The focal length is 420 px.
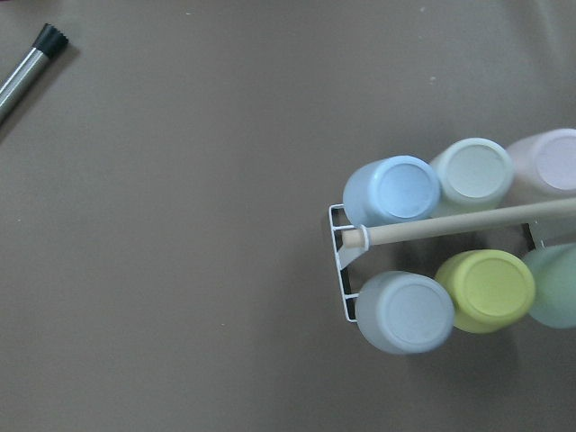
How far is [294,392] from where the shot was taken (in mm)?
442

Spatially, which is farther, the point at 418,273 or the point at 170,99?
the point at 170,99

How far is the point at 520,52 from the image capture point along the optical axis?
0.53m

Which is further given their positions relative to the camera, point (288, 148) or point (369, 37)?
point (369, 37)

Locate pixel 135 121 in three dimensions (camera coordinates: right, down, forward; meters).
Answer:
(-0.188, -0.120, 0.516)

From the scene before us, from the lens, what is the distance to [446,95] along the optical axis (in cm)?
51.8

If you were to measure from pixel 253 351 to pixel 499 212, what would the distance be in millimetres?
282

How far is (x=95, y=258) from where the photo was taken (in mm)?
478

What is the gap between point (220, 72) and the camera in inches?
20.85

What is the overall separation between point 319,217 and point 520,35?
35.5cm

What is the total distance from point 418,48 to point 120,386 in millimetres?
533

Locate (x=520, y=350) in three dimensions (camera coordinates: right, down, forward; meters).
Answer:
(0.249, 0.142, 0.449)

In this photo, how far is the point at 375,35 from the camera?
1.766 ft

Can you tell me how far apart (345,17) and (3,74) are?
44.5 centimetres

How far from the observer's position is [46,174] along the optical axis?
1.646 feet

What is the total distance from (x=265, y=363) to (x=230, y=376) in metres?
0.04

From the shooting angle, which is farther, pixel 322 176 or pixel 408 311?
pixel 322 176

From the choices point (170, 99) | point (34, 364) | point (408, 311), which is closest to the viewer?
point (408, 311)

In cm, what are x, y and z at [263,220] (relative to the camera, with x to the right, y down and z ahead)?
(-2.9, 0.2, 48.5)

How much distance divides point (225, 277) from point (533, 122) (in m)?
0.41

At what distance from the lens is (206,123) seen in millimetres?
514

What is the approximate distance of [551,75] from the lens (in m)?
0.52

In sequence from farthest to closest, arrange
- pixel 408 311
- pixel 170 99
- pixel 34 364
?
pixel 170 99 → pixel 34 364 → pixel 408 311
